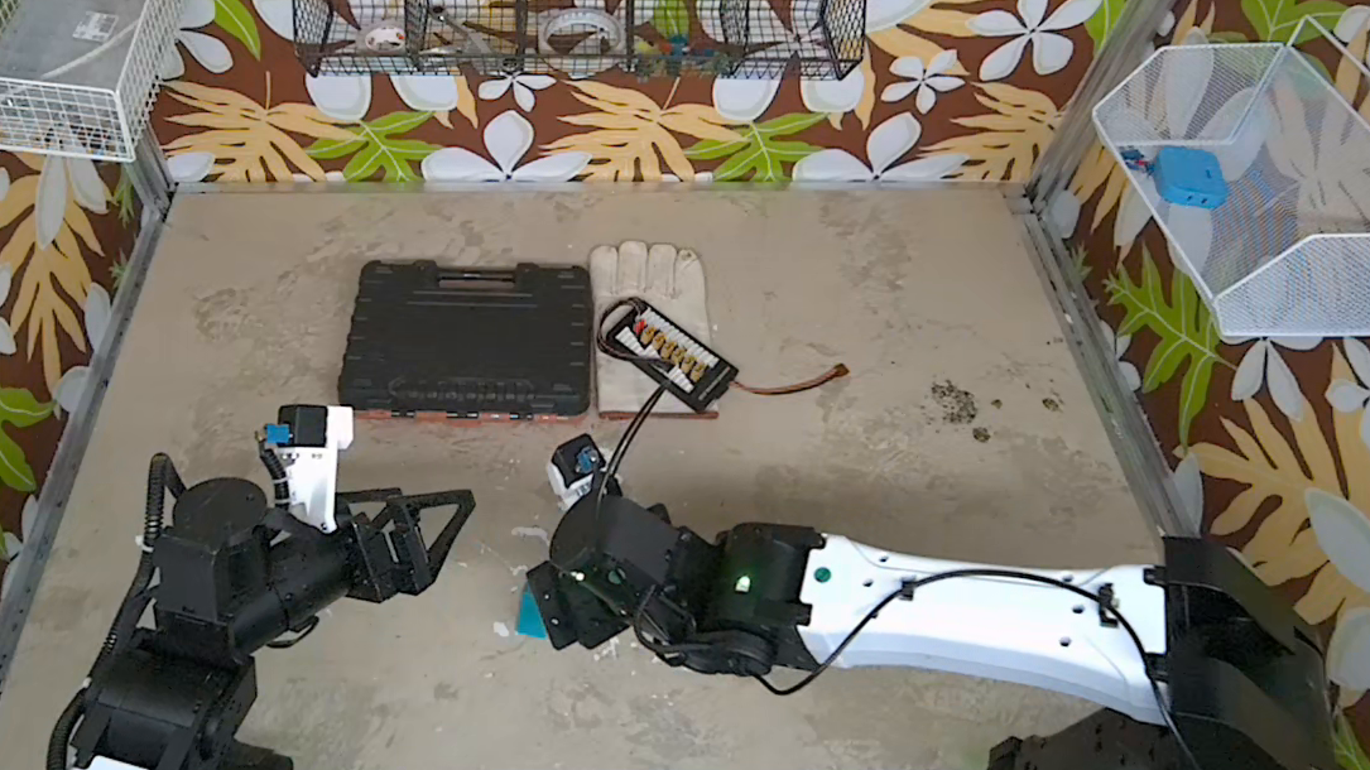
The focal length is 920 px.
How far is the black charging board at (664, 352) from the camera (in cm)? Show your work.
Edge pixels: (602, 311), (726, 392)
Real size ~ 16.7 cm
Apparent size = sqrt((726 - 602)**2 + (392 - 311)**2) = 148 px
Depth = focal length * real size / apparent size = 920 * 16.7 / 148 = 103.8 cm
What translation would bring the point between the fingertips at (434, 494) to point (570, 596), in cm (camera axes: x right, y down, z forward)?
10.7, 6.3, -5.5
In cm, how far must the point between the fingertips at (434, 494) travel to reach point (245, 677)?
20.9
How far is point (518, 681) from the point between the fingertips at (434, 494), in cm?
23.1
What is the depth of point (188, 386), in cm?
104.7
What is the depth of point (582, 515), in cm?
61.0
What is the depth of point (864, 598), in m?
0.517
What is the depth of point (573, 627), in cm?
68.6
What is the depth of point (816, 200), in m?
1.216
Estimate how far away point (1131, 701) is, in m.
0.442
